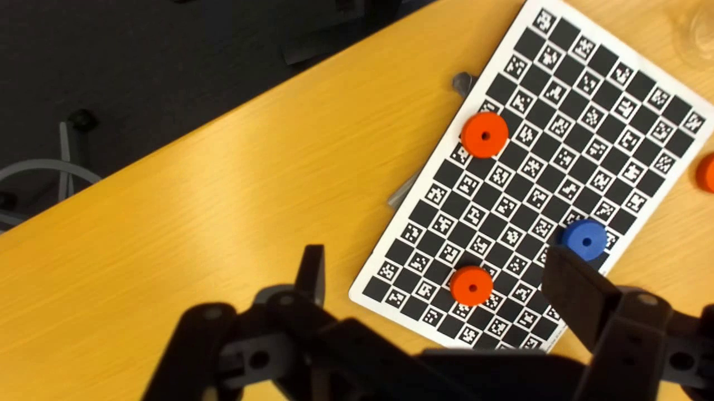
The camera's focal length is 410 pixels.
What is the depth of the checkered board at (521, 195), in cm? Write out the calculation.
Actual size ~ 29.9 cm
Edge pixels: (419, 334), (629, 48)
Size in the image = sqrt((629 - 419)**2 + (334 - 48)**2) = 355 px
Depth = focal length * actual size / size in the image = 410 * 29.9 / 355 = 34.5 cm
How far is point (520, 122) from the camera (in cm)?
33.8
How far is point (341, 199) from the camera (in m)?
0.371
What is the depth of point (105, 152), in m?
1.435
